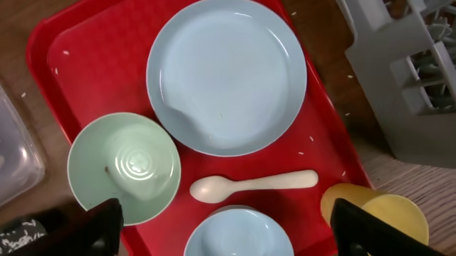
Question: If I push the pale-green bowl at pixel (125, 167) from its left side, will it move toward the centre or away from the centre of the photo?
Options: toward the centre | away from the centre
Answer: toward the centre

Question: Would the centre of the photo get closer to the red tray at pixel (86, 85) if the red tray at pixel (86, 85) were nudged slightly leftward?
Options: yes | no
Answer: no

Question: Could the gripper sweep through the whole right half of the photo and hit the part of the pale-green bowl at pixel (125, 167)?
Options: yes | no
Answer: no

